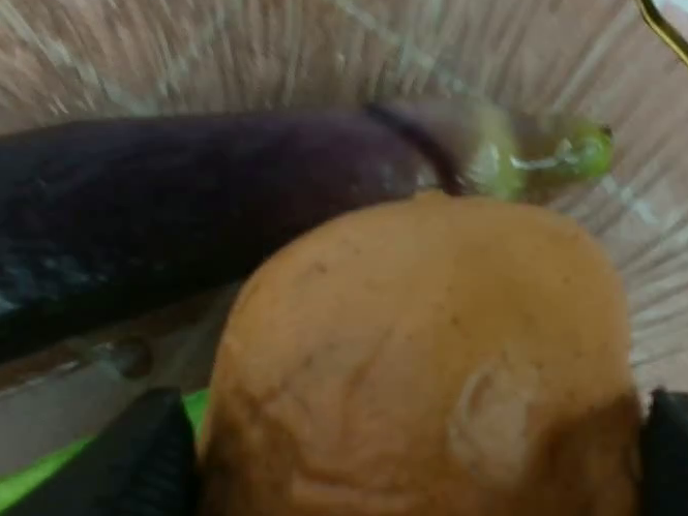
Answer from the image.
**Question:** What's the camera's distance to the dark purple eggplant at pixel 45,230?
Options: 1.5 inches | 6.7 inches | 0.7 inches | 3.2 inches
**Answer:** 6.7 inches

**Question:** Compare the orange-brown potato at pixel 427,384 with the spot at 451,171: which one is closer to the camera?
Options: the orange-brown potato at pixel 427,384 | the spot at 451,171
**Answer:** the orange-brown potato at pixel 427,384

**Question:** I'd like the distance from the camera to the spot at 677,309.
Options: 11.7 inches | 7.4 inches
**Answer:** 7.4 inches

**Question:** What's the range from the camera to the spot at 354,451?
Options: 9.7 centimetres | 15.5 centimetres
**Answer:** 9.7 centimetres

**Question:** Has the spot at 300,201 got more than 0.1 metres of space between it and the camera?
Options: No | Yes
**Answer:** Yes

